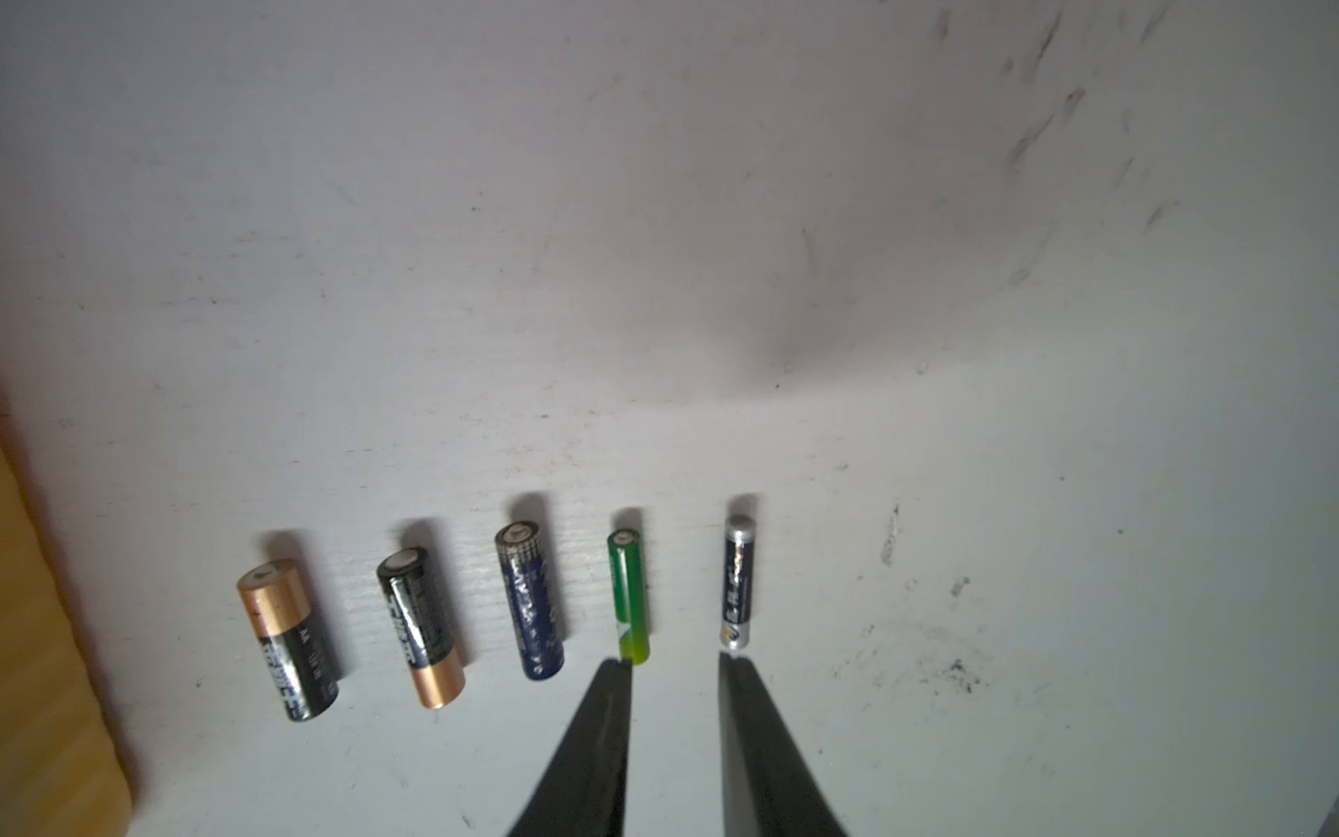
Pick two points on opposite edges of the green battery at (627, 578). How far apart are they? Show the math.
Actual span ≈ 4.4 cm
Edge pixels: (623, 528), (635, 664)
Span in pixels = sqrt((635 - 623)^2 + (664 - 528)^2) = 137 px
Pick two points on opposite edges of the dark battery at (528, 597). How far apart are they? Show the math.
Actual span ≈ 5.0 cm
Edge pixels: (514, 523), (545, 679)
Span in pixels = sqrt((545 - 514)^2 + (679 - 523)^2) = 159 px
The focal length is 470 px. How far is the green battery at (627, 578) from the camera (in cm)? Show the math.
Depth = focal length * actual span / span in pixels = 470 * 4.4 / 137 = 15.1 cm
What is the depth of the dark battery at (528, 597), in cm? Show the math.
Depth = focal length * actual span / span in pixels = 470 * 5.0 / 159 = 14.8 cm
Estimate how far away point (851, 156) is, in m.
0.120
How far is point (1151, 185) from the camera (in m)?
0.126
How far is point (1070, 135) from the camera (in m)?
0.121
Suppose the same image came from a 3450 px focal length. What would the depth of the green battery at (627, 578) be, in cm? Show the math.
Depth = focal length * actual span / span in pixels = 3450 * 4.4 / 137 = 110.8 cm
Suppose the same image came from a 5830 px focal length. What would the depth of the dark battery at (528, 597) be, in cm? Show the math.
Depth = focal length * actual span / span in pixels = 5830 * 5.0 / 159 = 183.3 cm
